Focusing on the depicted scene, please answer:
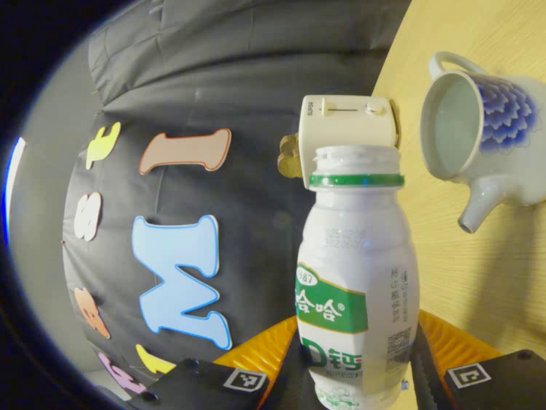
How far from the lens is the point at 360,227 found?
0.253 ft

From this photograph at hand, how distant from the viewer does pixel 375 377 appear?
0.250 ft

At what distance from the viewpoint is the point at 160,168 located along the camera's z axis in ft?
2.092

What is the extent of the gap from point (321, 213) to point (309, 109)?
34.7cm

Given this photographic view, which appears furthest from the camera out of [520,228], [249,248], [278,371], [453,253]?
[249,248]

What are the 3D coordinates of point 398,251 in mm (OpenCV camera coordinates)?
(46, 20, 76)

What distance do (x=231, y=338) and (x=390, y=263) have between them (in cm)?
59.0

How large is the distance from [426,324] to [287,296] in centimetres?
45.1

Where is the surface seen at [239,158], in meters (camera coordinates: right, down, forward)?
(-0.091, -0.133, 0.595)

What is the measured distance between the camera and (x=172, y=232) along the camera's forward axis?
0.584 meters

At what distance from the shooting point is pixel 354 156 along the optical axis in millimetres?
78

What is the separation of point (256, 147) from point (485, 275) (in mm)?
567

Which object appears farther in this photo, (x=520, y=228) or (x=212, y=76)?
(x=212, y=76)

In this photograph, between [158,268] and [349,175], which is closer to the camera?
[349,175]

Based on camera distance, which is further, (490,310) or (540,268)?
(490,310)

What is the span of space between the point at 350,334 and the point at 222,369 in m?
0.059

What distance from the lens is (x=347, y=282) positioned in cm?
7.5

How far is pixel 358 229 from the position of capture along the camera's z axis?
0.253 feet

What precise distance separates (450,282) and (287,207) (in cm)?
39.9

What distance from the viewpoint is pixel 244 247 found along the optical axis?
54.7cm

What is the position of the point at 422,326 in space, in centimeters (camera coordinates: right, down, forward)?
(7.4, 7.5, 8.9)

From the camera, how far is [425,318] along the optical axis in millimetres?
97

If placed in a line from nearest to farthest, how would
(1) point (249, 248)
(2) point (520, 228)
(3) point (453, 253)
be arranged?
(2) point (520, 228)
(3) point (453, 253)
(1) point (249, 248)
